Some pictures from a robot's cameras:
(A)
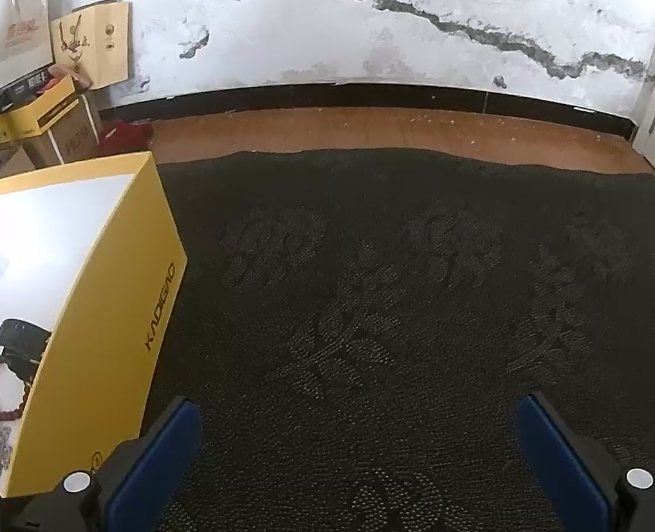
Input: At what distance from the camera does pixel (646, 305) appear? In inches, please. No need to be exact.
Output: 11 inches
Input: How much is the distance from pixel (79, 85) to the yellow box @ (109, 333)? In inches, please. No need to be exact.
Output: 53 inches
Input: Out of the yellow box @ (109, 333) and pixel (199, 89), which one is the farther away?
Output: Pixel (199, 89)
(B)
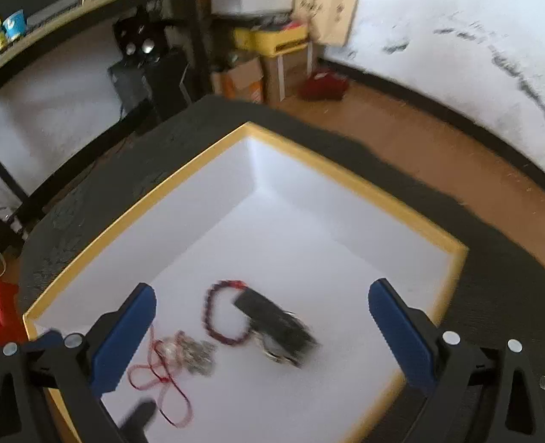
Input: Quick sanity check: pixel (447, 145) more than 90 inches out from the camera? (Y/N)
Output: N
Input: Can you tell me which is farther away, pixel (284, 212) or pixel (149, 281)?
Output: Pixel (284, 212)
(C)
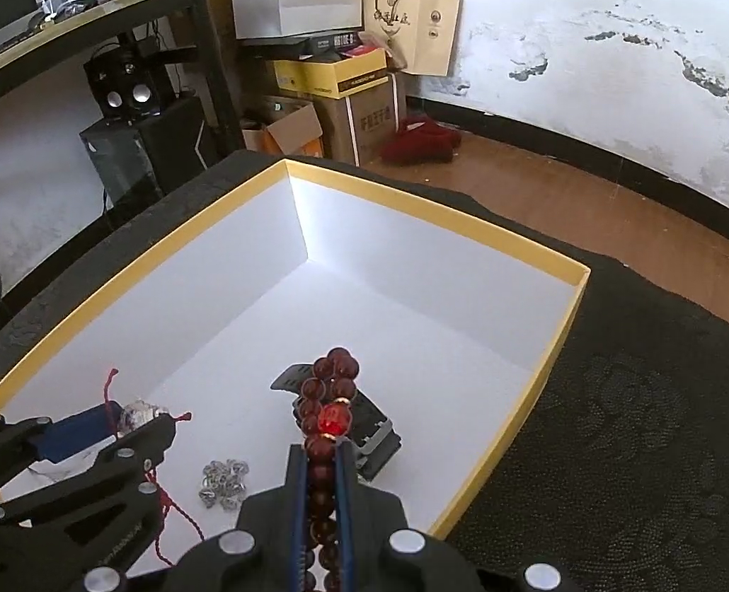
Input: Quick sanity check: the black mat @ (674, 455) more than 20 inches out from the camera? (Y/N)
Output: N
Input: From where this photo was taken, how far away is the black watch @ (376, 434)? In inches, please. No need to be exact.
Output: 9 inches
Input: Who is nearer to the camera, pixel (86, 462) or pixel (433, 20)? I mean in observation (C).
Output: Pixel (86, 462)
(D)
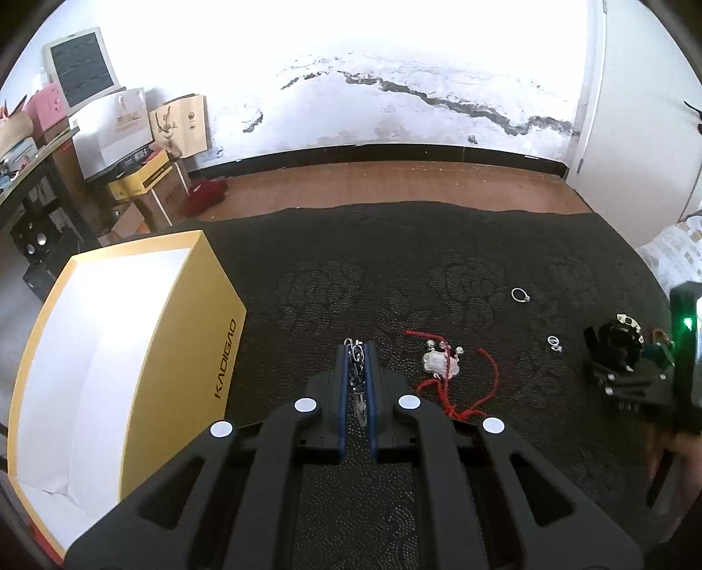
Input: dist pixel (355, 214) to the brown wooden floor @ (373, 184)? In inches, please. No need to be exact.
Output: 38 inches
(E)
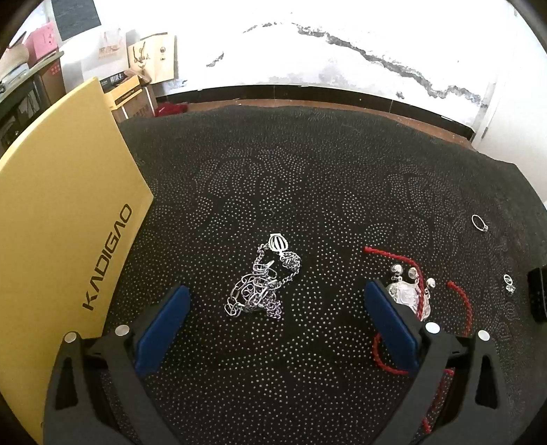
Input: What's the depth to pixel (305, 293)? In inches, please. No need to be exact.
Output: 4 inches
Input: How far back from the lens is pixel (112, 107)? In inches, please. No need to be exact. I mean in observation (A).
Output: 57 inches
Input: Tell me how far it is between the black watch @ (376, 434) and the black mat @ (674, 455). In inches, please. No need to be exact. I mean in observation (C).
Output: 9 inches
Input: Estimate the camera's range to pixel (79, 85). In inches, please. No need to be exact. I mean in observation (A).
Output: 43 inches
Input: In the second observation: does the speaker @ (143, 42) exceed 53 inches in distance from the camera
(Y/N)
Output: N
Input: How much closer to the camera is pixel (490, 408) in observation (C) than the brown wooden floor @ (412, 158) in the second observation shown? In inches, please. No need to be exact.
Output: 29 inches
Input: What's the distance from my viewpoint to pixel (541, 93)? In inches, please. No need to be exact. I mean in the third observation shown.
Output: 50 inches
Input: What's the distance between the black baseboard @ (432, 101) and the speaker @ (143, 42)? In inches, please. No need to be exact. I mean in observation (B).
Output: 55 inches
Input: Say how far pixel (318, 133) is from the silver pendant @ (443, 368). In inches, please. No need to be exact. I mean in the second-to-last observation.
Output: 55 inches
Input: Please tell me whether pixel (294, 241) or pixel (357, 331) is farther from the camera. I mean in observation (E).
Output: Pixel (294, 241)
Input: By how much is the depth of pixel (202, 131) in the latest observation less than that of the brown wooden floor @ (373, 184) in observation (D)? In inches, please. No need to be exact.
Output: 40 inches
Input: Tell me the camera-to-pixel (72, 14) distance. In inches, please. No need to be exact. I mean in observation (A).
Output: 39 inches
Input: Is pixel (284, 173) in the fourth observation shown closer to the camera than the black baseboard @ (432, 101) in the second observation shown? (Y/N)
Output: N
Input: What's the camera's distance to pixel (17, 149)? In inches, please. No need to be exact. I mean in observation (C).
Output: 35 inches
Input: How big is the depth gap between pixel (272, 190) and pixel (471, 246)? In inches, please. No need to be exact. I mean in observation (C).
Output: 3 inches
